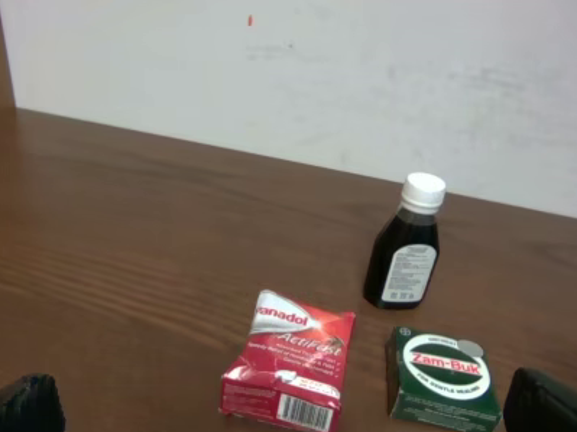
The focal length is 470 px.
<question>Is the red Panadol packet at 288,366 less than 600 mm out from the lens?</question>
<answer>yes</answer>
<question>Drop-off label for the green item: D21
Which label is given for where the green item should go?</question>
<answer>D21</answer>
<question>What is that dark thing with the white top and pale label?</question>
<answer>a small bottle</answer>
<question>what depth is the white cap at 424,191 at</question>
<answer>Approximately 337 mm.</answer>
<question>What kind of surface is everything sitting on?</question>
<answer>The things are on a brown wood-grain surface.</answer>
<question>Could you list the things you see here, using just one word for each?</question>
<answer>bottle, packet, box, table, wall</answer>
